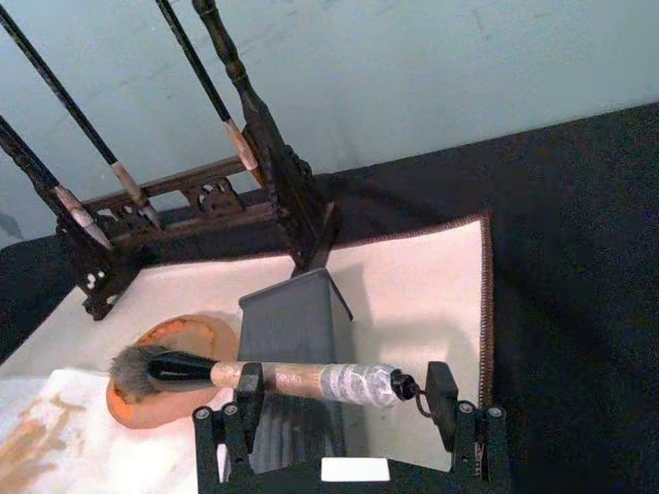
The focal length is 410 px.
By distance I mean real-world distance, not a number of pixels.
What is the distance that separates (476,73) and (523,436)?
1.000 ft

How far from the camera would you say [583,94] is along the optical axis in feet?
1.136

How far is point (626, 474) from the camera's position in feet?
0.521

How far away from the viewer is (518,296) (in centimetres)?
23.8

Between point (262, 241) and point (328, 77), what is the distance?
178 millimetres

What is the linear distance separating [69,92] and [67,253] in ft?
0.802

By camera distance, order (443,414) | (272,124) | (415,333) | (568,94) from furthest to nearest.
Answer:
1. (568,94)
2. (272,124)
3. (415,333)
4. (443,414)

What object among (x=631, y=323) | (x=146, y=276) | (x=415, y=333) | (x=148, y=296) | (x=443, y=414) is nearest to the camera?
(x=443, y=414)

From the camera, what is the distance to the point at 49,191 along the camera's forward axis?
15.15 inches

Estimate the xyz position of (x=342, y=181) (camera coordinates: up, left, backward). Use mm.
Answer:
(71, -16, -436)

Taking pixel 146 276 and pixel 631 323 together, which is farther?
pixel 146 276

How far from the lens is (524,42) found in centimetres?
33.5

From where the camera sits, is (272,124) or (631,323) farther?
(272,124)

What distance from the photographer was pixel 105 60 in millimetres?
468

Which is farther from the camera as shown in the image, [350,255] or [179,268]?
[179,268]

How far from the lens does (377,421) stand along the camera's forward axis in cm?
21.6

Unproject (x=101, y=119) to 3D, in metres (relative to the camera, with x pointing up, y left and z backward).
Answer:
(0.168, 0.297, -0.530)

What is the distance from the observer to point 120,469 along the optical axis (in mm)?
259

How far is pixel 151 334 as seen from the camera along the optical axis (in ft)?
1.090

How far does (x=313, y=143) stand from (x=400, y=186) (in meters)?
0.131

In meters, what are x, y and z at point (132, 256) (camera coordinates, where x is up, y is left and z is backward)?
(-0.011, 0.223, -0.463)

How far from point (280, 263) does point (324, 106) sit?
178 mm

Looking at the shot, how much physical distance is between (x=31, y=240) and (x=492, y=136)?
32.96 inches
